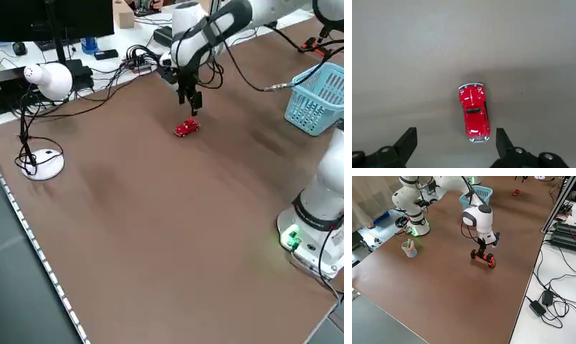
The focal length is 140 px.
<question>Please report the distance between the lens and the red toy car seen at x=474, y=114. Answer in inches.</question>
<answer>about 9.2 inches</answer>
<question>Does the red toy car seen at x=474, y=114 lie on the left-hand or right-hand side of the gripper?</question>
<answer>right</answer>
